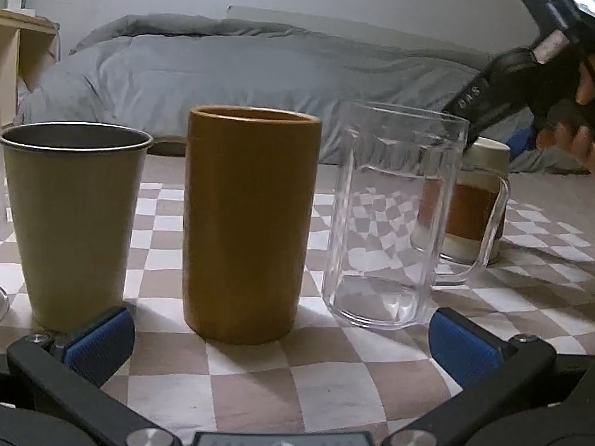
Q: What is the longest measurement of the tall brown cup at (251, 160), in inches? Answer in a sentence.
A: The physical length of the tall brown cup at (251, 160) comes to roughly 5.3 in.
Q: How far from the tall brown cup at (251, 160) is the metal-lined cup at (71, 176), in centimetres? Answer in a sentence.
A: Taking depth into account, the metal-lined cup at (71, 176) and the tall brown cup at (251, 160) are 8.3 cm apart.
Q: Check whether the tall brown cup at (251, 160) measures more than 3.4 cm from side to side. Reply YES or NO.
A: YES
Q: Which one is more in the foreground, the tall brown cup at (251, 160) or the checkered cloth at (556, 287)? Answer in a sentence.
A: Between the tall brown cup at (251, 160) and the checkered cloth at (556, 287), the lens is nearest to the tall brown cup.
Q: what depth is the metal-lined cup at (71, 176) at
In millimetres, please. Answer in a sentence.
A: The camera is separated from the metal-lined cup at (71, 176) by 184 mm.
